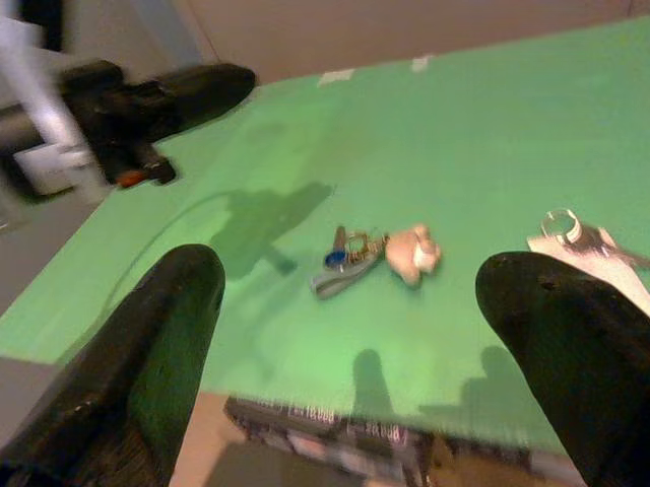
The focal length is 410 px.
pixel [410, 309] distance to camera: 27.6 centimeters
viewer distance to the small pale charm located at [413, 253]: 28.3 centimeters
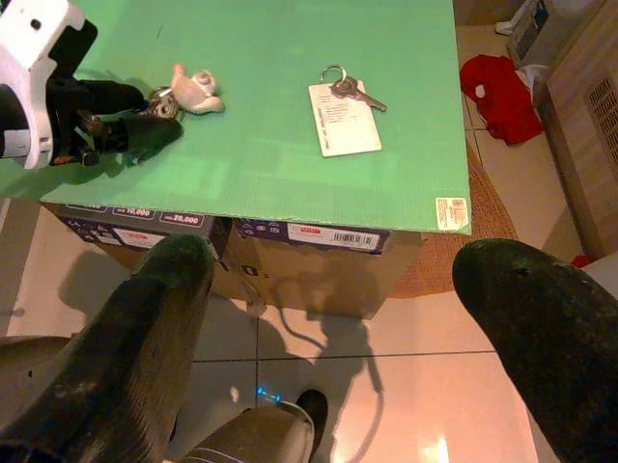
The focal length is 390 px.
the tiled floor located at [386, 386] distance to camera: 74.7 centimeters
viewer distance to pixel [497, 160]: 92.8 centimeters
